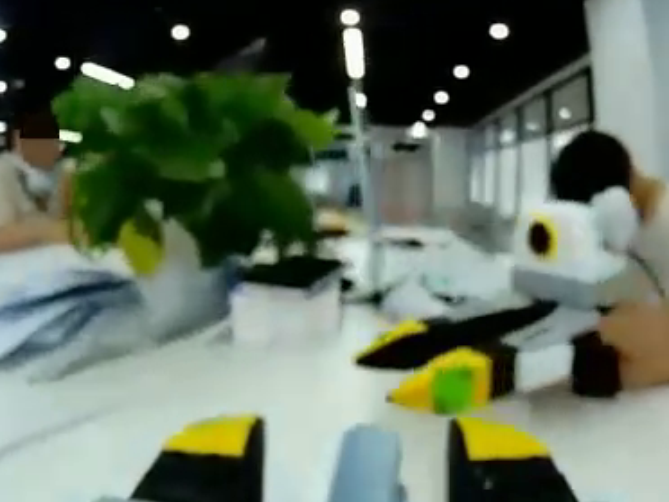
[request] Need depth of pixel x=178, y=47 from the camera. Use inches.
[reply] about 155.6 in
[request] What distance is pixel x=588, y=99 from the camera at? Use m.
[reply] about 3.076 m
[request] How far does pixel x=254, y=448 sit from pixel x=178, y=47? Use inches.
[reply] about 196.2 in
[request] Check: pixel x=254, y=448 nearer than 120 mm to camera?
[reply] yes
